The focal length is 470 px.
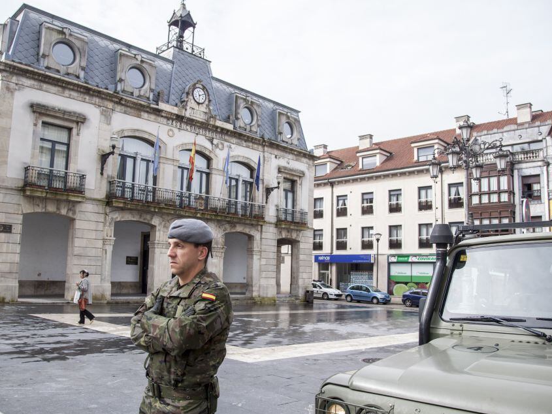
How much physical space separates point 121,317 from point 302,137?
20.0m

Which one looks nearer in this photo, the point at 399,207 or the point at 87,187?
the point at 87,187

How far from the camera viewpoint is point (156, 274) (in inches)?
890

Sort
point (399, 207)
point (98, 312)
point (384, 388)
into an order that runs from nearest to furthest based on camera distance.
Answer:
1. point (384, 388)
2. point (98, 312)
3. point (399, 207)

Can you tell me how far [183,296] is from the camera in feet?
8.96

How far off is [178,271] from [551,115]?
39.7 m

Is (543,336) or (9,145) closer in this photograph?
(543,336)

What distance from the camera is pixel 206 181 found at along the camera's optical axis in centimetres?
2597

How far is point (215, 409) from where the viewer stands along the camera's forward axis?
2.62 m

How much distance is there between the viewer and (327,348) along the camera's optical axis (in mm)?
10491

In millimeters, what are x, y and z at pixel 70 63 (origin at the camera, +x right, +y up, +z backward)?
(-9197, 6404, -20591)

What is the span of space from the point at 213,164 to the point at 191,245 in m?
23.4

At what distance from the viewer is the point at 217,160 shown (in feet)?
85.6

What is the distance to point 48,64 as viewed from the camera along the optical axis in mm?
19644

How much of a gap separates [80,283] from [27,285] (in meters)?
10.7

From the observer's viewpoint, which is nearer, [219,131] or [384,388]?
[384,388]

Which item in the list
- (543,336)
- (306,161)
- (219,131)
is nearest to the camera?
(543,336)

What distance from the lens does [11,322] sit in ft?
40.1

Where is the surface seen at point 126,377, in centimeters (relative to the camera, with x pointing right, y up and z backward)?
(-214, -244, -655)

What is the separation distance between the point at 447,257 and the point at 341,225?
38397 mm

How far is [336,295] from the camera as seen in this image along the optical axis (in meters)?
35.8

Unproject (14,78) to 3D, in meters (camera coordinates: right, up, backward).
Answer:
(-10.55, 5.19, -18.46)

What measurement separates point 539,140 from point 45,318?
33.0 metres
